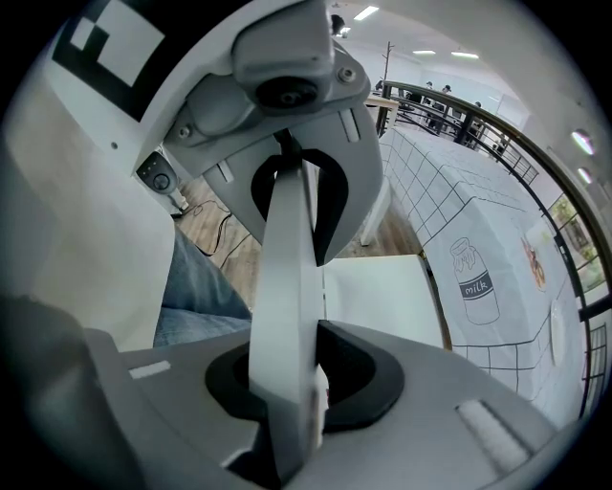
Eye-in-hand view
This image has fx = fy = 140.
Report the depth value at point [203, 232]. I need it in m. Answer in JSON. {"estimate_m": 1.165}
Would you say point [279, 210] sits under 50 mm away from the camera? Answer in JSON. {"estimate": false}
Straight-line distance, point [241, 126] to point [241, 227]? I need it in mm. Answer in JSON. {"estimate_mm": 1228}
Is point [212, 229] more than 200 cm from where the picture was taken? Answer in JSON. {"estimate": false}
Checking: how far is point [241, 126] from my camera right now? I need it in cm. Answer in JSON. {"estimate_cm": 4.9}
